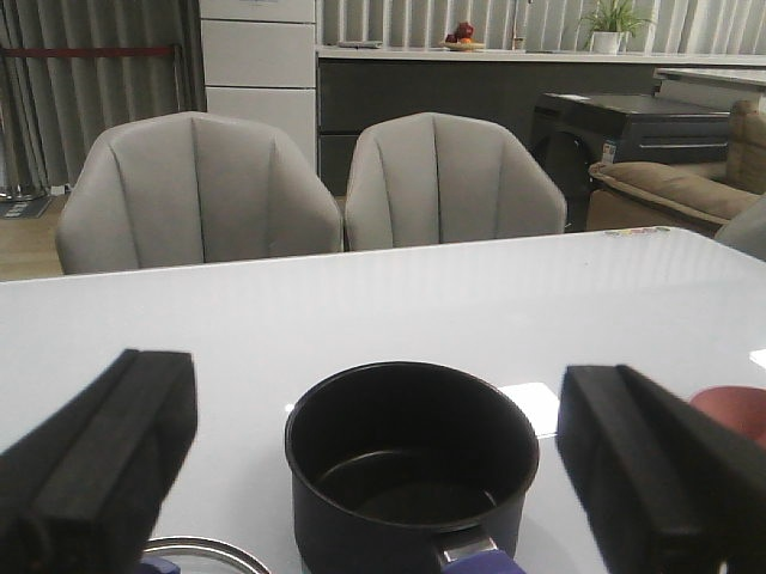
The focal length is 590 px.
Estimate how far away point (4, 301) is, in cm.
74.0
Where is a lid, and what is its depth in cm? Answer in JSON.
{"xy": [198, 554], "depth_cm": 40.2}
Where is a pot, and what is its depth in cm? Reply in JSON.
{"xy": [413, 455], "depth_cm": 49.1}
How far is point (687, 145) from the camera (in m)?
2.05
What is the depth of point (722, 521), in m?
0.07
